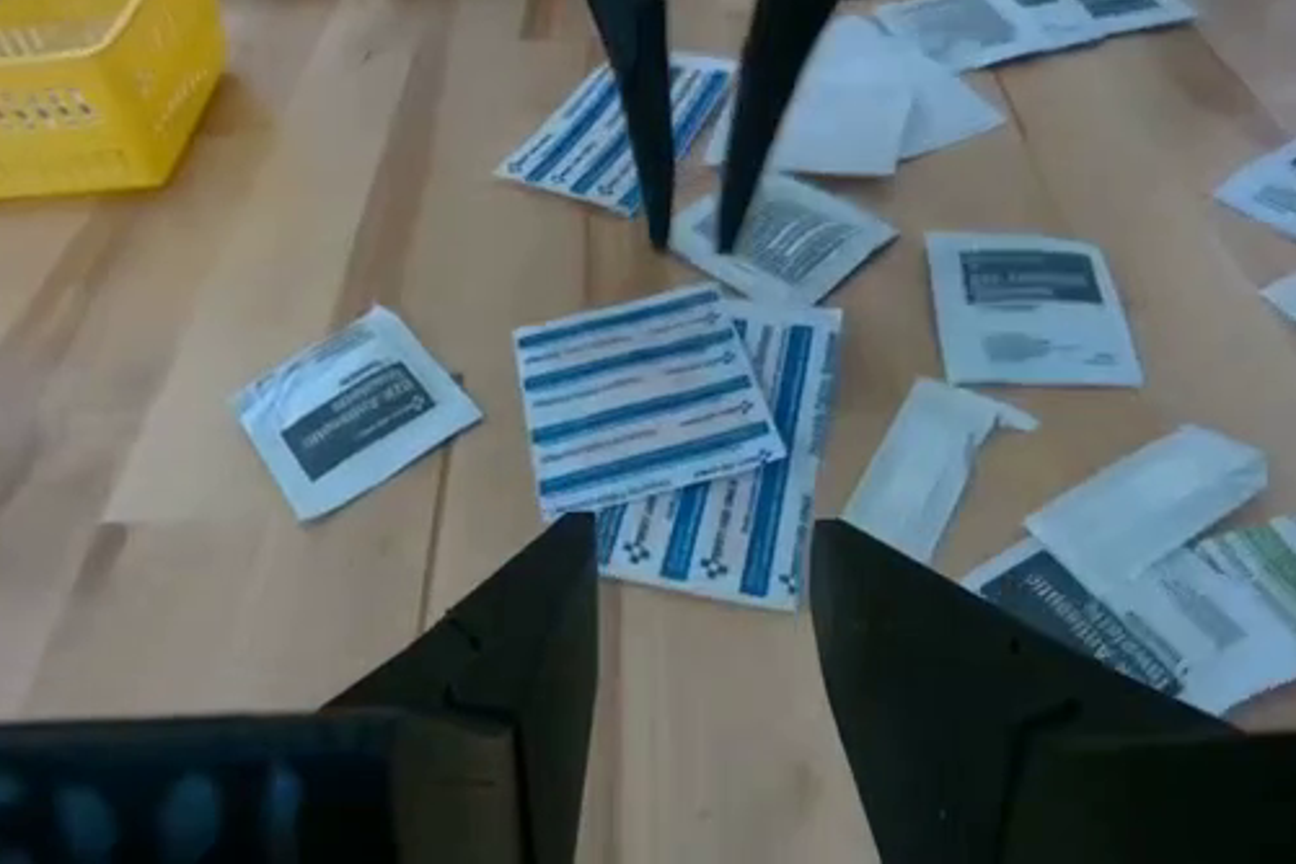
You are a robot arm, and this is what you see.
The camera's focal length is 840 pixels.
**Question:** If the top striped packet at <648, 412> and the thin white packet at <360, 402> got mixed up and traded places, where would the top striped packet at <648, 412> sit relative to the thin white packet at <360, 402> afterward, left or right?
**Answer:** left

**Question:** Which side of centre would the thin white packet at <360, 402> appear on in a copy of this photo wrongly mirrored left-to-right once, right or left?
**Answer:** right

